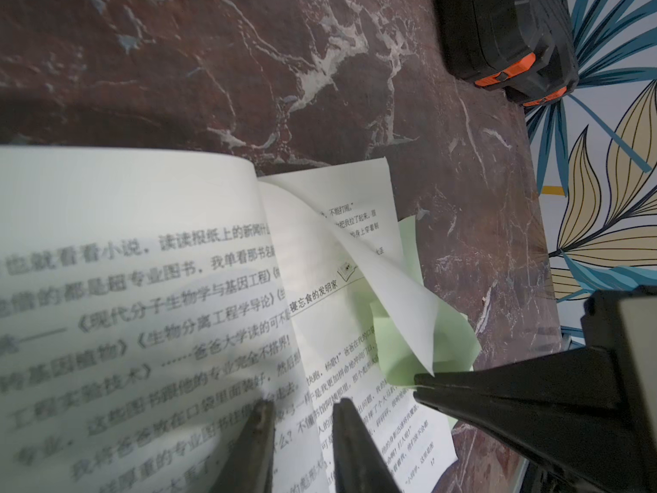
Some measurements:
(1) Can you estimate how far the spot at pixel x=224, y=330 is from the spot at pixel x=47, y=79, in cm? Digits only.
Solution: 10.0
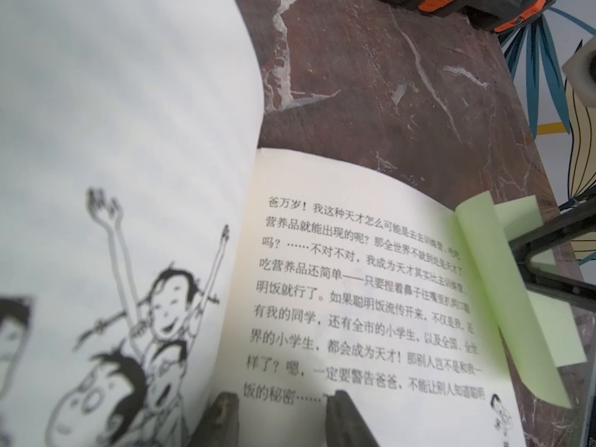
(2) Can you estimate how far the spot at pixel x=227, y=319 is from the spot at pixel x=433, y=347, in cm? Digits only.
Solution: 9.3
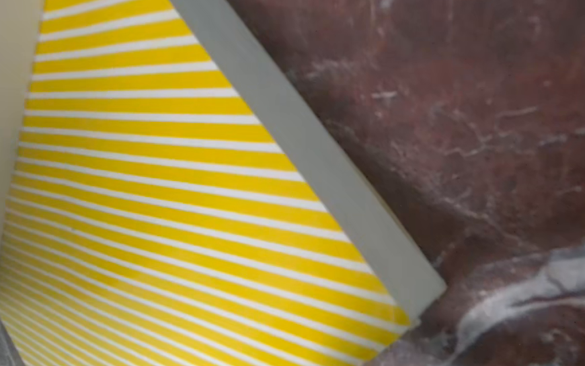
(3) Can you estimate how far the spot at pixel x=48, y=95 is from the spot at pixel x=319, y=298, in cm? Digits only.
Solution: 11.8
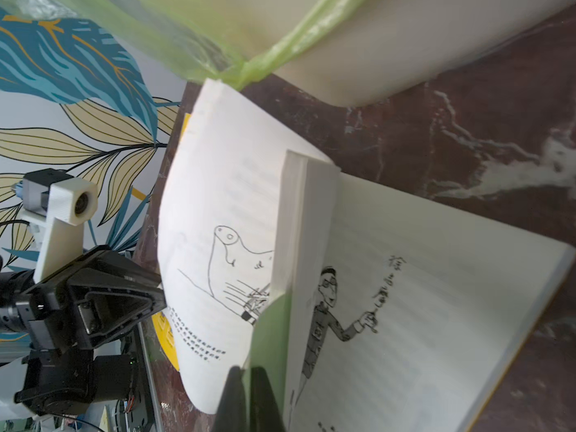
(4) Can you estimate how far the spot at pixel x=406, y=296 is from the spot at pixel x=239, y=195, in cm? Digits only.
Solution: 10.9
